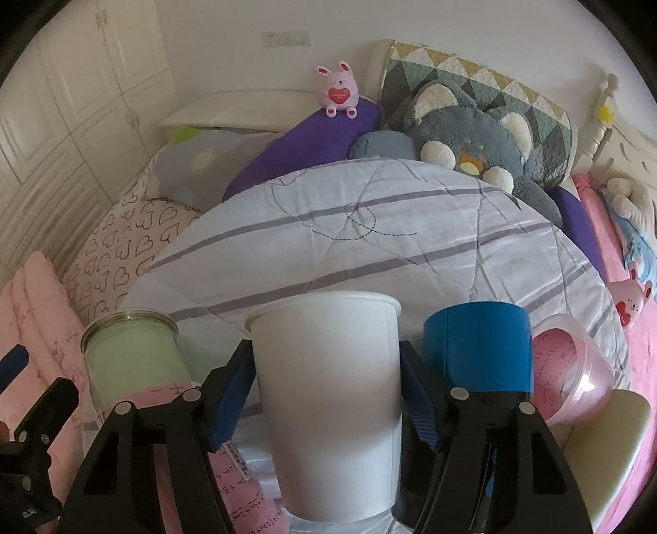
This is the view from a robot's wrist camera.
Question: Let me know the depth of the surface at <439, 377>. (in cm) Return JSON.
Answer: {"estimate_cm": 8.1}

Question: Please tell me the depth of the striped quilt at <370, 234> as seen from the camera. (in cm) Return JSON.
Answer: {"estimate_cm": 18.4}

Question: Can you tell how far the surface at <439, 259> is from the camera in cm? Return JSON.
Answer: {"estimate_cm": 17.2}

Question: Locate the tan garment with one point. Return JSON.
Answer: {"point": null}

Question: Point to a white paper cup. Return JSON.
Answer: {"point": [329, 407]}

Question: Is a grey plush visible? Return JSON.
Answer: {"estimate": true}

